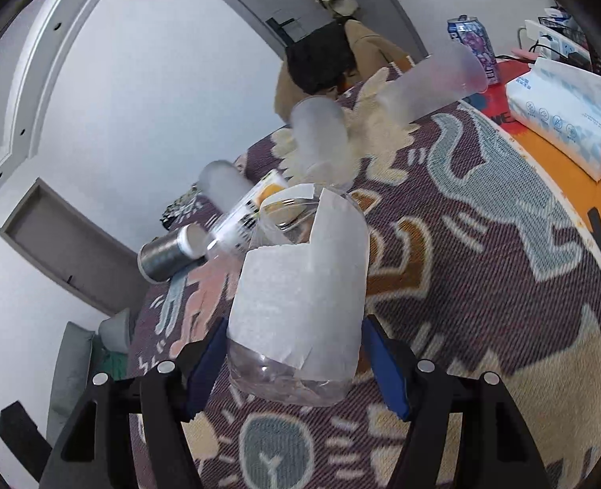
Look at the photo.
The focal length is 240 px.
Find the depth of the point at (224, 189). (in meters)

Approx. 0.374 m.

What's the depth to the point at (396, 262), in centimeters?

Approx. 18.7 cm.

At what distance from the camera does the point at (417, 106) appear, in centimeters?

Approx. 26.0 cm.

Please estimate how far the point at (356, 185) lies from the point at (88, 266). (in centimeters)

Approx. 274.6 cm.

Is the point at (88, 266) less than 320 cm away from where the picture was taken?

Yep.

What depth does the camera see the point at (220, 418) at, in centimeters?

Approx. 19.1 cm.

